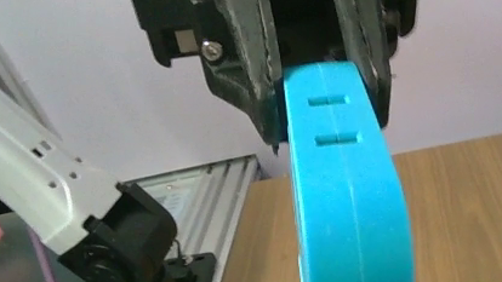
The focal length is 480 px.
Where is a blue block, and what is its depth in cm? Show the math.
Position in the image: (349, 200)
Opposite edges: (298, 232), (408, 223)
Size in pixels = √((408 − 298)² + (232 − 223)²) = 110 px
Real size ≈ 1.7 cm
Distance = focal length × real size / size in pixels = 480 × 1.7 / 110 = 7.4 cm
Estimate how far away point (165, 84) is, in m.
0.652
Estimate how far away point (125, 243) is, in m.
0.377
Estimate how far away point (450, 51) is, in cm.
59.3
